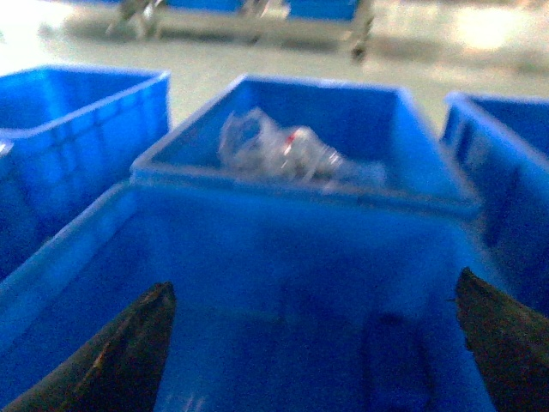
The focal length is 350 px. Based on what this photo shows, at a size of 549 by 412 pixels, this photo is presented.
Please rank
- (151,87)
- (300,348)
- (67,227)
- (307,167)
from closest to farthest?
(67,227) → (300,348) → (307,167) → (151,87)

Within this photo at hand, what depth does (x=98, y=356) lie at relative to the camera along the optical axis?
0.229 feet

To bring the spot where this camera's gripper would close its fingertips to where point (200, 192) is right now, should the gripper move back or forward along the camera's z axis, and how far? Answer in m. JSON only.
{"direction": "forward", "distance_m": 0.229}

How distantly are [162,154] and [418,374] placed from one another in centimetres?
34.0

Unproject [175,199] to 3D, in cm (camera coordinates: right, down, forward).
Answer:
(-10.3, -1.4, 33.6)

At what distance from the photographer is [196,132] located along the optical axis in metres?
0.492

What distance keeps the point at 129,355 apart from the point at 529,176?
45.9 centimetres

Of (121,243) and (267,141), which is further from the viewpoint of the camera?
(267,141)

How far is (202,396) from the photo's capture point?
12.72 inches

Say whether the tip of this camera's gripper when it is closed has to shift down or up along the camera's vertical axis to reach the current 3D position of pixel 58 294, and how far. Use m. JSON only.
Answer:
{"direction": "down", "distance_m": 0.036}

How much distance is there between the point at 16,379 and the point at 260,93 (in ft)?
2.132

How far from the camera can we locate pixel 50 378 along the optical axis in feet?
0.214

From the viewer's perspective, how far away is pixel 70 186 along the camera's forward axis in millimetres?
505

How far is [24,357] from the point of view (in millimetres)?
224

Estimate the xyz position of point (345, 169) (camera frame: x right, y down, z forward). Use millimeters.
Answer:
(120, -84, 664)

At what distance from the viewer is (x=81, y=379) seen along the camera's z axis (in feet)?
0.211

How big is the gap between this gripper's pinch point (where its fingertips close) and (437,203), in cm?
25.7

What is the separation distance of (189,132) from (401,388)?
15.14 inches

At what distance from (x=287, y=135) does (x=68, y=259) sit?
528mm

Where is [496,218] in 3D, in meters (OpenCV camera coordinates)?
(0.291, 0.007, 0.471)

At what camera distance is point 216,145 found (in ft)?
1.864

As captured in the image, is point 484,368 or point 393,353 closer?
point 484,368

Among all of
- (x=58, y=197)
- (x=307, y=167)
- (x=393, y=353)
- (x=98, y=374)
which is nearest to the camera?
(x=98, y=374)

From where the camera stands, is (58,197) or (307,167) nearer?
(58,197)

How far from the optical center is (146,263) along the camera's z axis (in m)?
0.365

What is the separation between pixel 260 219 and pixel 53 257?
0.552 ft

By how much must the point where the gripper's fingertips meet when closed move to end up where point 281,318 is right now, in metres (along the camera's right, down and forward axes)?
(-0.009, 0.095, 0.292)
